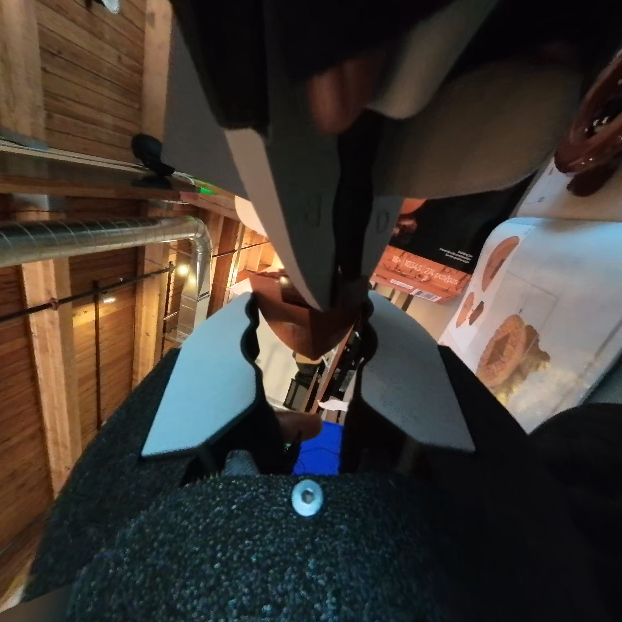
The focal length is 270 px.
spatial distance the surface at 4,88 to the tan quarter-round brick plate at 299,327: 300 centimeters
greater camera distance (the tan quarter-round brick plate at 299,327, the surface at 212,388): The tan quarter-round brick plate at 299,327
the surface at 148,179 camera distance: 250 centimeters
